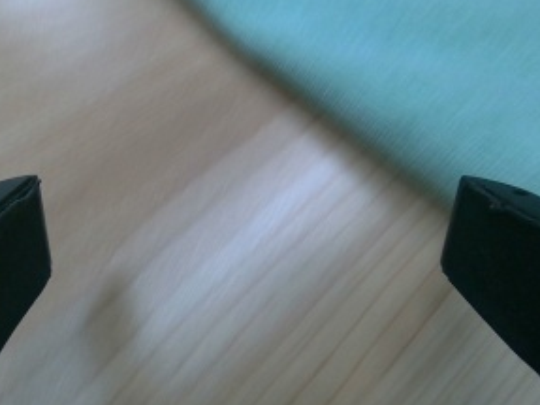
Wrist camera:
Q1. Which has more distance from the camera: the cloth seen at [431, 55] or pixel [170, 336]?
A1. The cloth seen at [431, 55].

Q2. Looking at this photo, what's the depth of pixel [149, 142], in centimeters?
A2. Roughly 13.5 centimeters.

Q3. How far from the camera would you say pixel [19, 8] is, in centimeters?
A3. Pixel [19, 8] sits about 15.9 centimeters away.

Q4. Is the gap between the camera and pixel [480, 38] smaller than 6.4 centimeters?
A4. nope

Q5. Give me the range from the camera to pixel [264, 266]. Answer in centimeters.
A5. Roughly 11.9 centimeters.

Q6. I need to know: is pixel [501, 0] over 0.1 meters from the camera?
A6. yep

